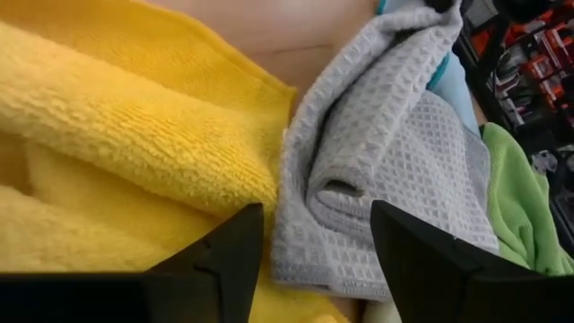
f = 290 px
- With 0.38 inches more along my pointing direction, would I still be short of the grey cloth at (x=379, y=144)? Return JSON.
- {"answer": true}
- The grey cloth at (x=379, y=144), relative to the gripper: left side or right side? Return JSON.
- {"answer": "right"}
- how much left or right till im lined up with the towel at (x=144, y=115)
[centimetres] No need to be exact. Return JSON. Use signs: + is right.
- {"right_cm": -5}
